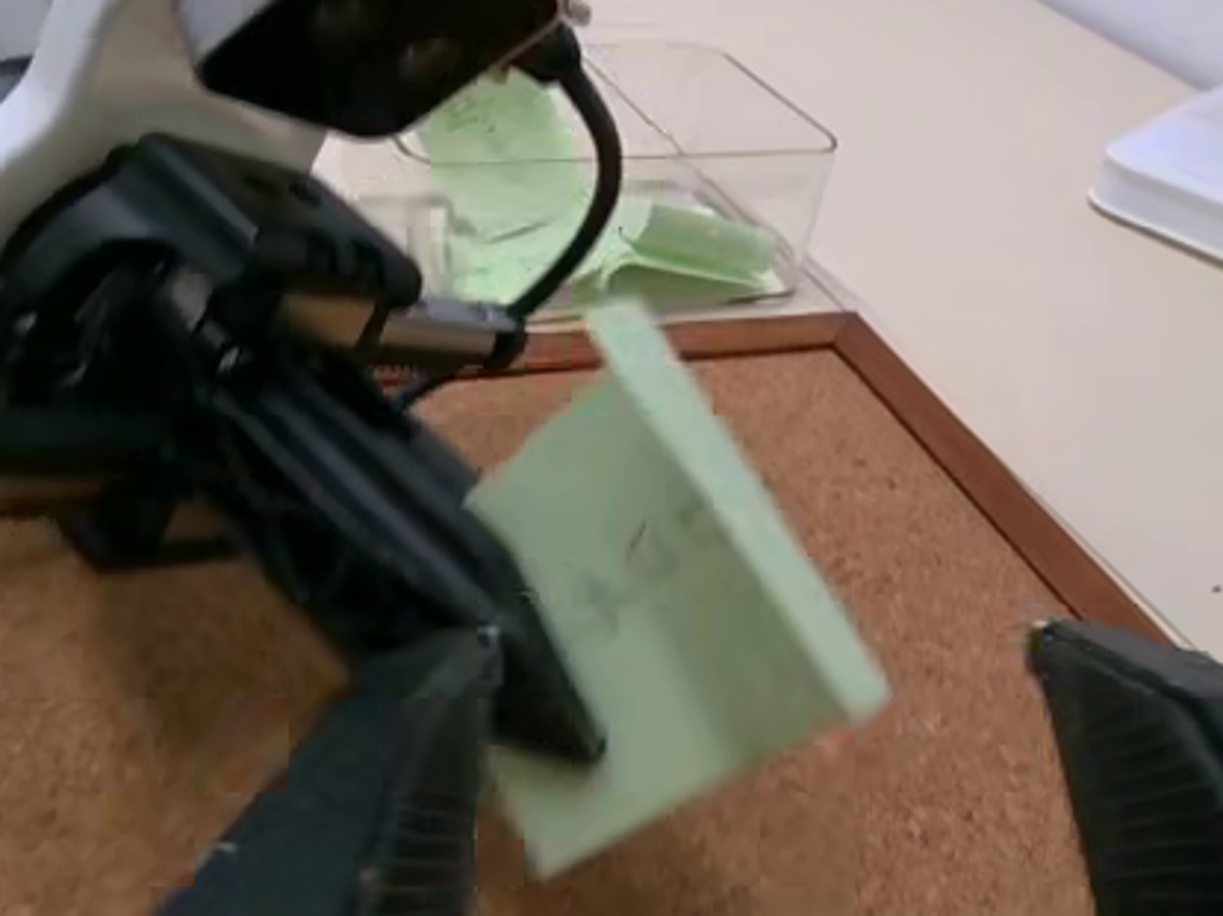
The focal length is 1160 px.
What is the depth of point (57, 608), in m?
0.230
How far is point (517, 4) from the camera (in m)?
0.154
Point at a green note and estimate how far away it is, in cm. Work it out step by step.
Pixel: (714, 652)
Edges: (536, 433), (714, 785)
Span in pixels = sqrt((714 - 536)^2 + (785 - 433)^2) = 394 px
Actual span ≈ 5.1 cm
Depth = focal length * actual span / span in pixels = 1160 * 5.1 / 394 = 15.0 cm
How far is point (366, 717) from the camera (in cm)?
8.1
